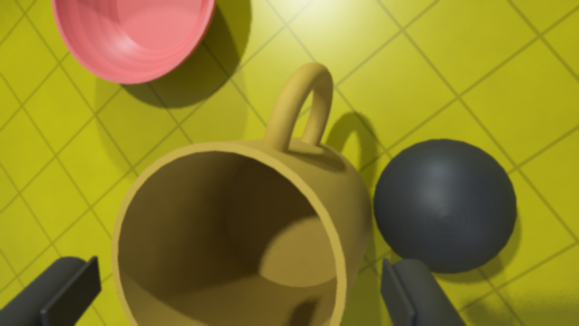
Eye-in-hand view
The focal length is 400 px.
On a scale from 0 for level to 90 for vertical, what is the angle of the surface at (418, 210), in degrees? 23
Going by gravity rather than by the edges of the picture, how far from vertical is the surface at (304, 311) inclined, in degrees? 0
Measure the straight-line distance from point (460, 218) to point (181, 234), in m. 0.13
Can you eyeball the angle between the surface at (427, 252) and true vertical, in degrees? 56
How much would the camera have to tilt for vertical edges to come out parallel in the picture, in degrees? 73
